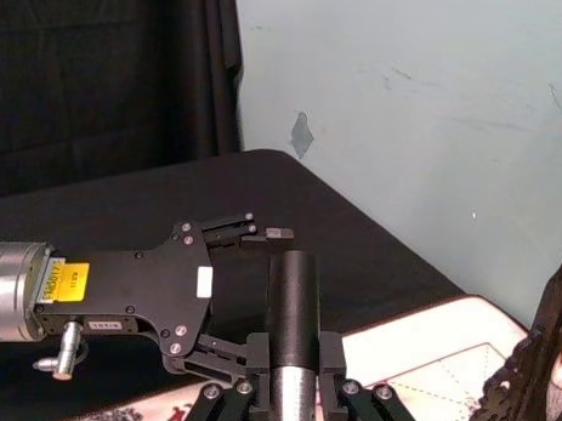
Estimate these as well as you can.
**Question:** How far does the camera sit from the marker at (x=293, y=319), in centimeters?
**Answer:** 16.4 centimeters.

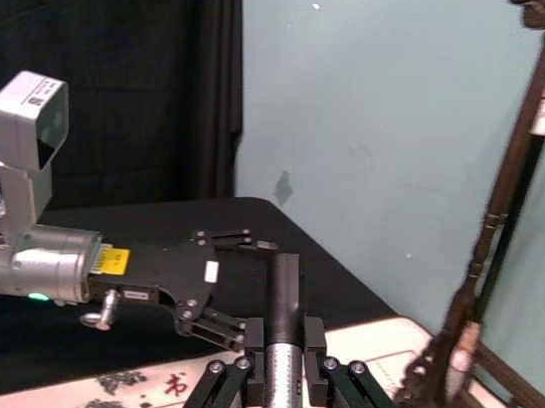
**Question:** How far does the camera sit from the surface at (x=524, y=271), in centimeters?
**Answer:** 36.5 centimeters.

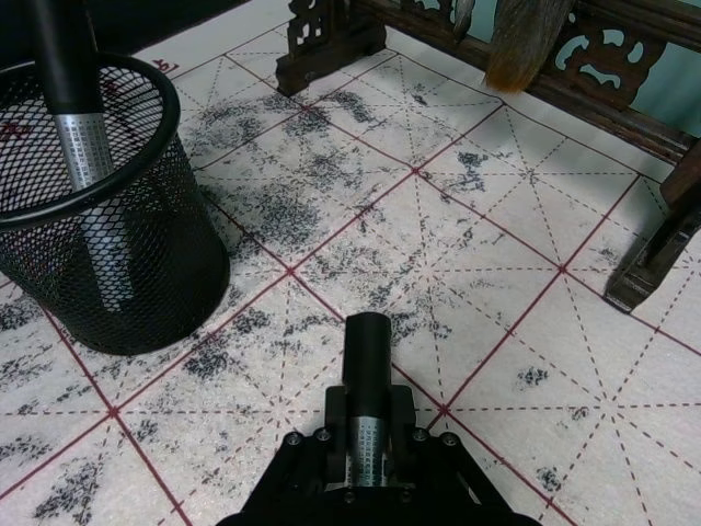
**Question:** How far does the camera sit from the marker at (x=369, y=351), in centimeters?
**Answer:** 16.6 centimeters.

